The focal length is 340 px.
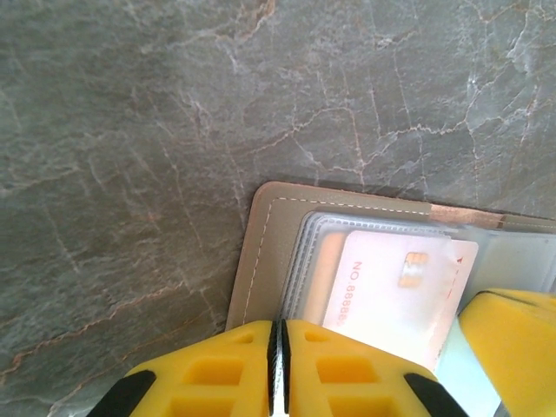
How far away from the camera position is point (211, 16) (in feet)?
0.210

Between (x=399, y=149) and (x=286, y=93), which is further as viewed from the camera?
(x=399, y=149)

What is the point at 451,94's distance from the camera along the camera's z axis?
9.8cm

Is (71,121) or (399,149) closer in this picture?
(71,121)

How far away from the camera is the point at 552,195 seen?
0.473ft

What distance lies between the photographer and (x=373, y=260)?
0.330ft

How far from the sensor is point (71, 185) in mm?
64

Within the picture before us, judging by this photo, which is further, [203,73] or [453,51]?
[453,51]

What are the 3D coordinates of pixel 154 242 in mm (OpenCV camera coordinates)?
(-26, 7, 75)

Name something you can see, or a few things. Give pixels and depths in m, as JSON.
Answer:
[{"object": "open card holder", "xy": [261, 252], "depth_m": 0.086}]

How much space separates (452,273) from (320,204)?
0.064 meters

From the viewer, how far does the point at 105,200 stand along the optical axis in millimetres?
67

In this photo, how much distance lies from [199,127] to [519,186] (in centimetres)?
12.6

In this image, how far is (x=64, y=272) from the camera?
6.9 cm

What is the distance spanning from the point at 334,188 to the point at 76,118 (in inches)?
2.39

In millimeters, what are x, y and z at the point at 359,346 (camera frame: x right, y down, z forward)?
(18, 29, 73)

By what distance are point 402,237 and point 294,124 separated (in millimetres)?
51

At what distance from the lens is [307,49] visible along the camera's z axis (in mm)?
75
